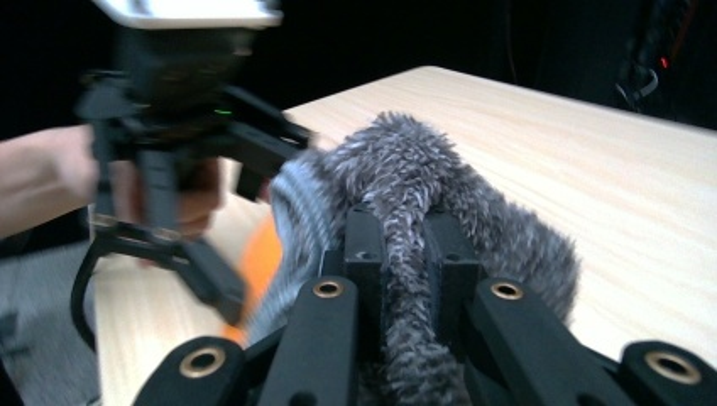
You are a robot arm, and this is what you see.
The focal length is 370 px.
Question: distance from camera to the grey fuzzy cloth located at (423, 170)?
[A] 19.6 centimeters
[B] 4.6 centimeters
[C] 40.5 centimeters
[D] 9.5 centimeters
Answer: D

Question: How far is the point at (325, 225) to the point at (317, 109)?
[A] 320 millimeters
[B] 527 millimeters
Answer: B

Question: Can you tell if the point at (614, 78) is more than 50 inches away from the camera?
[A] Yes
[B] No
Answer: A

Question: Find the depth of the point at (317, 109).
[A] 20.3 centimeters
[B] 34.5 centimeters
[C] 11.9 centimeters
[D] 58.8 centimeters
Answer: D

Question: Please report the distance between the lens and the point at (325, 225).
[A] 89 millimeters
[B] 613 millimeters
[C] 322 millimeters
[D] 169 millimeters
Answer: A

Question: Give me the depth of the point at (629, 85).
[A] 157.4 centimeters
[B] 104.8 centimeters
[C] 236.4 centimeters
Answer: A

